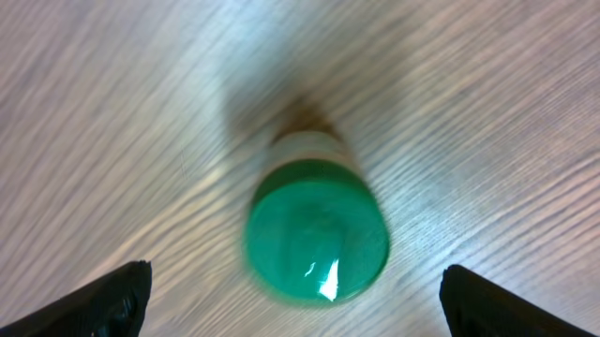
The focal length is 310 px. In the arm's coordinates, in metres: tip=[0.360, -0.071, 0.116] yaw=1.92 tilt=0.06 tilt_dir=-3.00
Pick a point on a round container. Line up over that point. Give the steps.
Round container: at (317, 238)
Where the gripper would land: (296, 225)
Gap right in the image ≈ 0.008 m
Gap up in the image ≈ -0.005 m
Image right, in the arm's axes = (cos(yaw), sin(yaw)) = (cos(1.92), sin(1.92)) = (-0.342, 0.940)
Image up, in the arm's axes = (-sin(yaw), cos(yaw)) = (-0.940, -0.342)
Move = gap right * image right + gap up * image up = 0.008 * (-0.342, 0.940) + (-0.005) * (-0.940, -0.342) = (0.002, 0.009) m
Target = tip + move = (0.360, -0.071) + (0.002, 0.009) = (0.362, -0.062) m
Length of the move = sqrt(0.002^2 + 0.009^2) = 0.009 m
Already lined up (within 0.02 m)? 0.009 < 0.02, so yes
